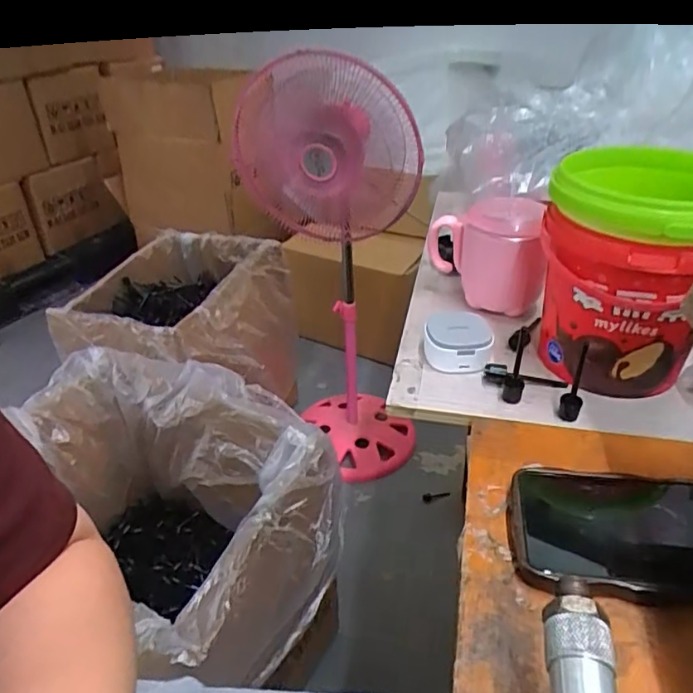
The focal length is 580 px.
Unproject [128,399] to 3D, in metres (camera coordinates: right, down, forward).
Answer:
(-0.327, 0.079, 0.869)

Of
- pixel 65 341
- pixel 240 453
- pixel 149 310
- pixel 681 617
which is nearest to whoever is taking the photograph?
pixel 681 617

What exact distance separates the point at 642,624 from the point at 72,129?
2380 millimetres

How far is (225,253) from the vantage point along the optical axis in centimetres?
142.3

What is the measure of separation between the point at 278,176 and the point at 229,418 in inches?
21.33

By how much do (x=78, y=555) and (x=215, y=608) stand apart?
1.098 ft

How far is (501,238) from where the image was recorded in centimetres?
48.3

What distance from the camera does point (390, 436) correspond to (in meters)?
1.389

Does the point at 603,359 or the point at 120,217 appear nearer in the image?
the point at 603,359

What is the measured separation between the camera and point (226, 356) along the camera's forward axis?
1.137 meters

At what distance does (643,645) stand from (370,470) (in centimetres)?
108.9

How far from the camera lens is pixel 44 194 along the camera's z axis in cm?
225.0

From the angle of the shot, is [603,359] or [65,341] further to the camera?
[65,341]

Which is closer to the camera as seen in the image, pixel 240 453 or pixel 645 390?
pixel 645 390

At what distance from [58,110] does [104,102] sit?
381 millimetres

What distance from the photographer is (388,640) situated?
42.35 inches

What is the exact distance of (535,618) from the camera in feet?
0.954

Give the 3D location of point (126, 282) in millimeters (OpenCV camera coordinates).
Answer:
(-514, -150, 1351)

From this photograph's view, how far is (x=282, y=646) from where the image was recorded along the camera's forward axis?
688 mm

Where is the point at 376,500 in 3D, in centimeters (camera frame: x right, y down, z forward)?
(6.9, 34.9, 131.4)

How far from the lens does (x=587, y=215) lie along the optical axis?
381mm

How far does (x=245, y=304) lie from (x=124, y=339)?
26.8 cm

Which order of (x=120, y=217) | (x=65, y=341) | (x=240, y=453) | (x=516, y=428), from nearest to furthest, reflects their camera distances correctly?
(x=516, y=428)
(x=240, y=453)
(x=65, y=341)
(x=120, y=217)
